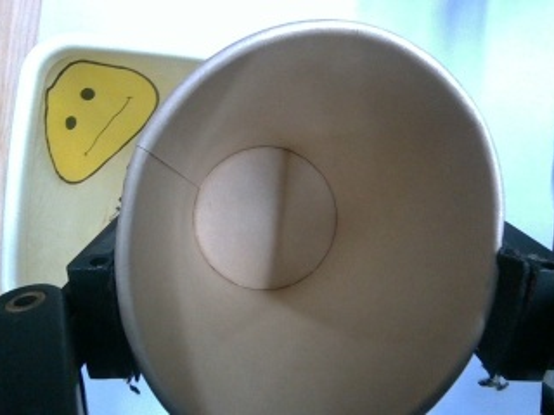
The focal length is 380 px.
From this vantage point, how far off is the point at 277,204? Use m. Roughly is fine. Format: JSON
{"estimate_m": 0.13}

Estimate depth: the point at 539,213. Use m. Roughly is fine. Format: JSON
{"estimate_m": 0.37}

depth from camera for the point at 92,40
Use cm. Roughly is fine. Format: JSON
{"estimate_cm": 19}

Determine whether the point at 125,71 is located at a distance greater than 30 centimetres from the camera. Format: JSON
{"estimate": false}

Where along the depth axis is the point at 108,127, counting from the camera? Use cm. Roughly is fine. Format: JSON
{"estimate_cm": 25}

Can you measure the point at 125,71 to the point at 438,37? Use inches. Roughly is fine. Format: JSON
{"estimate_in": 12}

